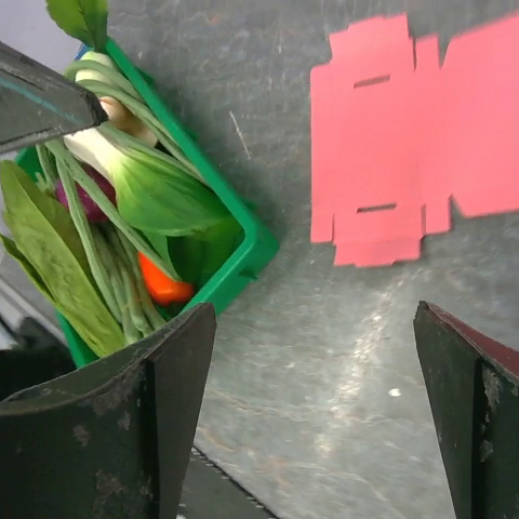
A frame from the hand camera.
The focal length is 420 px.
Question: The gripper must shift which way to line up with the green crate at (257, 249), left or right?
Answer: left

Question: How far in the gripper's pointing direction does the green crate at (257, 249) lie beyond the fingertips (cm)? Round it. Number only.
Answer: 16

